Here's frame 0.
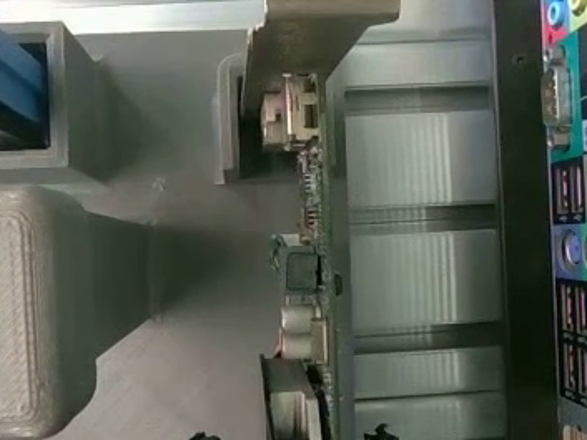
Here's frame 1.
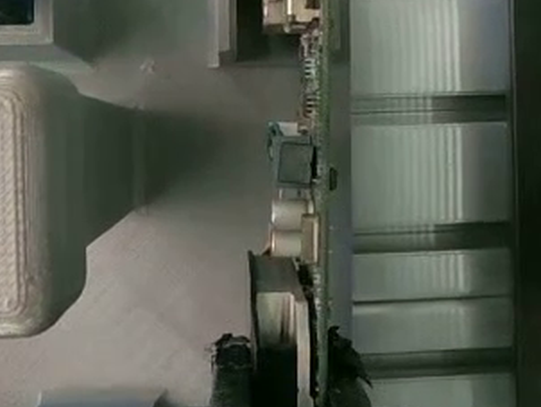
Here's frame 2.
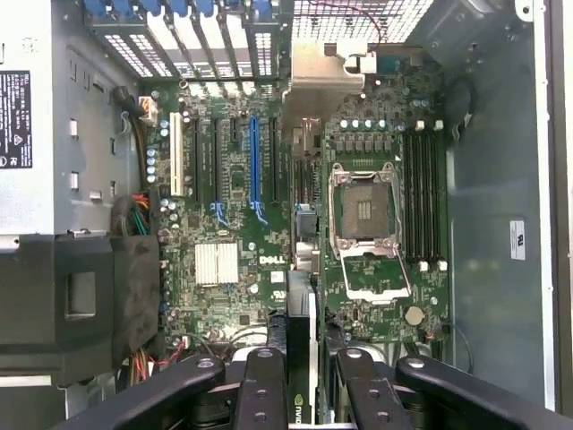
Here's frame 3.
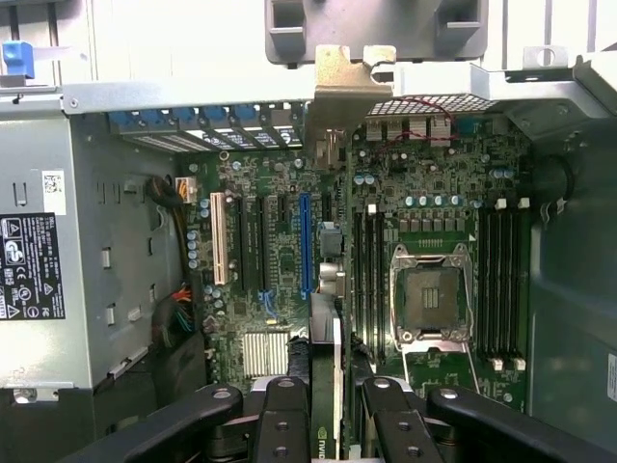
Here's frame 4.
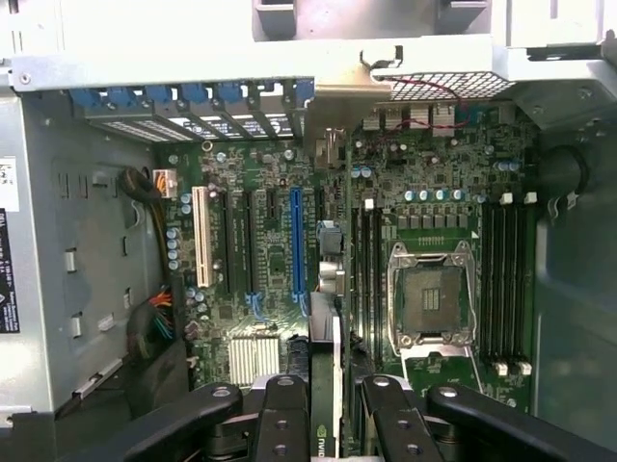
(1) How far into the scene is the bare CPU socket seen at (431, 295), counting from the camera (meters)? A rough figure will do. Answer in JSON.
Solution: {"estimate_m": 0.33}
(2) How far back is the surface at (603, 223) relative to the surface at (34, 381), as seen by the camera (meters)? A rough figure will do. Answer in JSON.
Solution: {"estimate_m": 0.05}
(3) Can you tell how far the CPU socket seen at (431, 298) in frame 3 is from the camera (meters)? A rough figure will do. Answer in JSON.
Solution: {"estimate_m": 0.36}
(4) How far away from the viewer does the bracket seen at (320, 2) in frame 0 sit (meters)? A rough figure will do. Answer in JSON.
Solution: {"estimate_m": 0.09}
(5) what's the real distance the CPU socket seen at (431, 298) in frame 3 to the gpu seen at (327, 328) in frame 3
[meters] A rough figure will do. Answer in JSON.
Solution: {"estimate_m": 0.24}
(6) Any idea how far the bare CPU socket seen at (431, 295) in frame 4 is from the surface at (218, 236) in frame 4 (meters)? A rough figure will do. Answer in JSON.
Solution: {"estimate_m": 0.19}
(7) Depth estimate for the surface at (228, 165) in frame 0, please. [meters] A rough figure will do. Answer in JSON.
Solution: {"estimate_m": 0.17}
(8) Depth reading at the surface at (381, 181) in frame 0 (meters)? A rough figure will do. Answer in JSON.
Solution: {"estimate_m": 0.22}
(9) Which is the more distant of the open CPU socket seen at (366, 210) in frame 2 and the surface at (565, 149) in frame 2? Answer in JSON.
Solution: {"estimate": "open CPU socket seen at (366, 210) in frame 2"}
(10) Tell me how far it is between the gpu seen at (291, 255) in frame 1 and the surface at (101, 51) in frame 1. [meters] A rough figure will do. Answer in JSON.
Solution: {"estimate_m": 0.09}
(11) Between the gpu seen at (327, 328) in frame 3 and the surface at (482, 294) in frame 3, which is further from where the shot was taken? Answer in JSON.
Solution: {"estimate": "surface at (482, 294) in frame 3"}
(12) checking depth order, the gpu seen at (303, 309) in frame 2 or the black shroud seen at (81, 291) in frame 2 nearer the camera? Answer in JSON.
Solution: {"estimate": "gpu"}
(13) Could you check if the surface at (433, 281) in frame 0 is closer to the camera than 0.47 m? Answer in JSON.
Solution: {"estimate": true}
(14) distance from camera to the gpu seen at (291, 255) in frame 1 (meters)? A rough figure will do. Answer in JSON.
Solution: {"estimate_m": 0.16}
